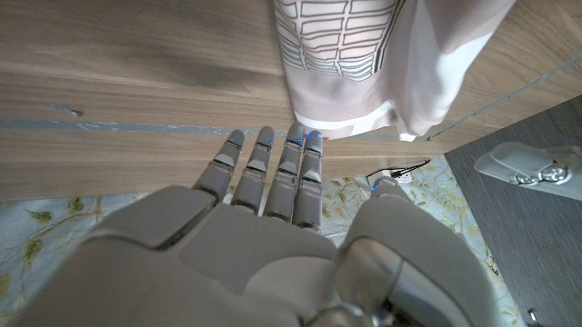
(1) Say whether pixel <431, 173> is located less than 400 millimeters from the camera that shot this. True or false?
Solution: false
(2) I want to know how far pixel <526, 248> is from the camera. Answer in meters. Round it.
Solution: 1.28 meters
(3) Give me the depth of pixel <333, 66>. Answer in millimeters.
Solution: 163 millimeters
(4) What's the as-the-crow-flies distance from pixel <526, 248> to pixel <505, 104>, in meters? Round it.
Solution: 1.50 meters
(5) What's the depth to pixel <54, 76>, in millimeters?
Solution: 164 millimeters
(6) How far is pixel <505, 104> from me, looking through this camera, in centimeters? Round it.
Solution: 39 centimeters
